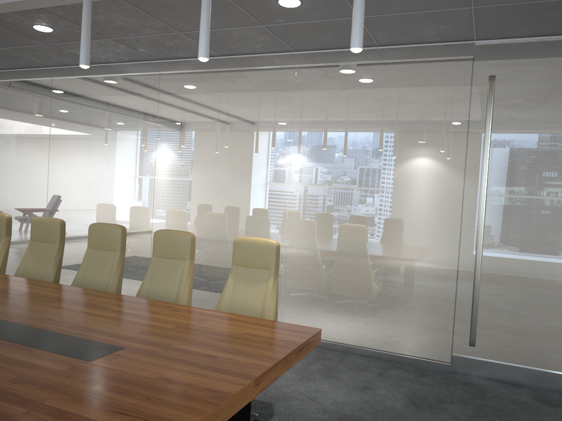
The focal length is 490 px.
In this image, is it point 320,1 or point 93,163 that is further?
point 93,163

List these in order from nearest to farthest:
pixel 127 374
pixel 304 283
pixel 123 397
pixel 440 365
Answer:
pixel 123 397
pixel 127 374
pixel 440 365
pixel 304 283

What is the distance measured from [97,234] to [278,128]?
2461mm

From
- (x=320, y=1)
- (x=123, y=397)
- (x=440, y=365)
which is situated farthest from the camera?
(x=440, y=365)

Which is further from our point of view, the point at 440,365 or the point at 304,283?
the point at 304,283

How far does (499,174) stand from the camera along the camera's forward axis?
5.04 meters

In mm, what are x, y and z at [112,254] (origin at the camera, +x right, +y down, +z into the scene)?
(-1639, 429, 4726)

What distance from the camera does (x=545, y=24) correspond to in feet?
14.7

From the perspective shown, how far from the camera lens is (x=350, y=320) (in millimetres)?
5637

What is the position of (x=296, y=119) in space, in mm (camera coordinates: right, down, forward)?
(189, -1102, 5868)

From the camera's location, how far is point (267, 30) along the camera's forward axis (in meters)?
5.12

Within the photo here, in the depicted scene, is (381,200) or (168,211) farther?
(168,211)

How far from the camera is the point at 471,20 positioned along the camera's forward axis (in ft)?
14.7

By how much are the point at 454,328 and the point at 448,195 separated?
4.65 ft

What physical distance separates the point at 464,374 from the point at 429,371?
1.20ft

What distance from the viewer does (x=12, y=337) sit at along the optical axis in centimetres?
278

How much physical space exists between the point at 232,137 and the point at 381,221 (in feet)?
7.15

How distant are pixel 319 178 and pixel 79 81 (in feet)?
13.2

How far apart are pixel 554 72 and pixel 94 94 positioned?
19.3 feet

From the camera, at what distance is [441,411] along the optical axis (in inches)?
166

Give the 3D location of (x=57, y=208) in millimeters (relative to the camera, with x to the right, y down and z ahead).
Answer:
(-3405, -29, 7411)

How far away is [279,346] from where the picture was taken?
2894mm

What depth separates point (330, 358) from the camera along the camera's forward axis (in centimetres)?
541
